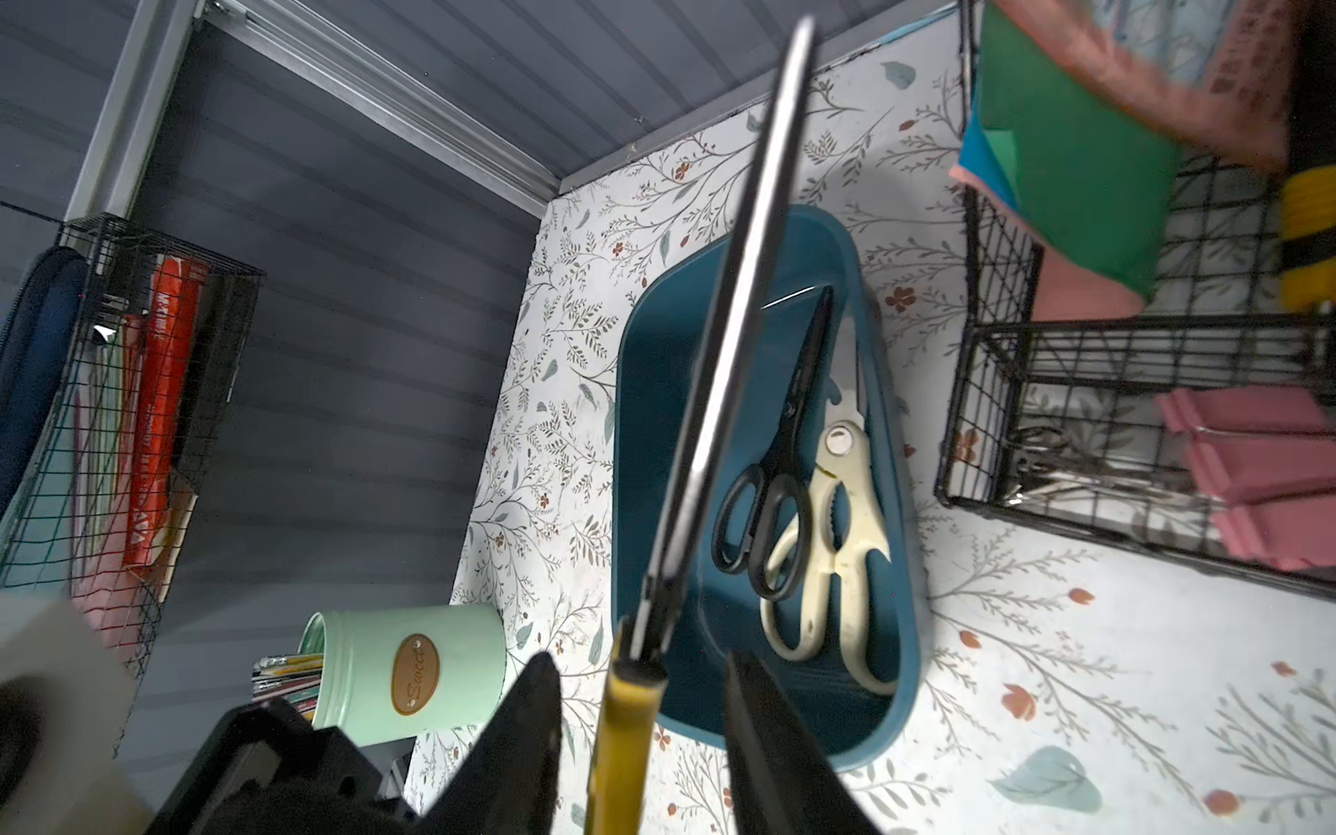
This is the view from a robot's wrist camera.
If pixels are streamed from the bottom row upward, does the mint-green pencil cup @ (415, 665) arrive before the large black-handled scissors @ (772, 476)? Yes.
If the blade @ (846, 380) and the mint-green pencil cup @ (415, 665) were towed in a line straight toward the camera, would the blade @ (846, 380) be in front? Yes.
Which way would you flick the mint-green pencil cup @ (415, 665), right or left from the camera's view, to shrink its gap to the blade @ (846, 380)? Right.
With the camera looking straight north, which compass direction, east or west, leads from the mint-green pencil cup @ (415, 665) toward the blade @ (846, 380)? East.
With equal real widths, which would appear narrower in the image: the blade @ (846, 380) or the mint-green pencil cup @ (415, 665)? The mint-green pencil cup.
